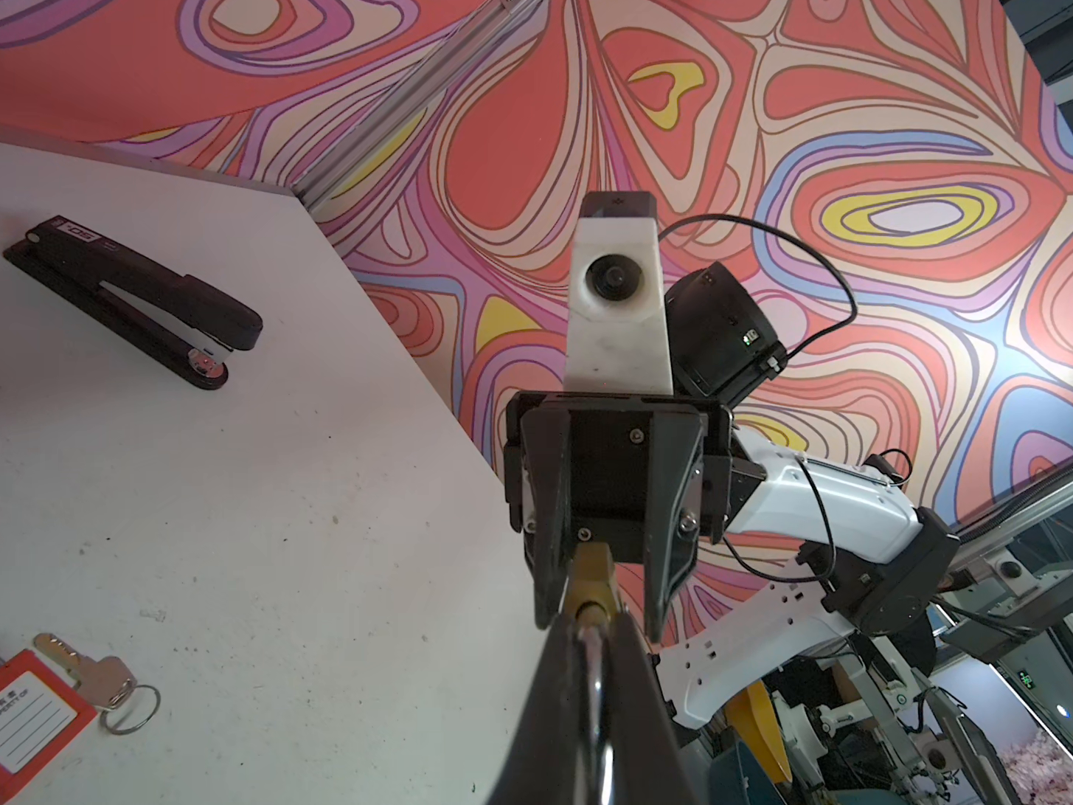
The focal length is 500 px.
**What sign is the small silver key at x=103, y=676's horizontal offset from centre if leftward counts as positive, positive or negative?**
positive

**Going by the picture, should the black stapler be shifted left or right to make it more off-centre?**
left

**A gripper starting at the camera moves straight at a fixed speed. Which of the padlock or the black stapler takes more time to reach?**
the black stapler

**Is the horizontal gap from the padlock to the right edge bigger than half the image width?**
yes

**If the black stapler were picked up and set down right beside the padlock, would it have moved mostly away from the camera or toward the camera?**
toward the camera

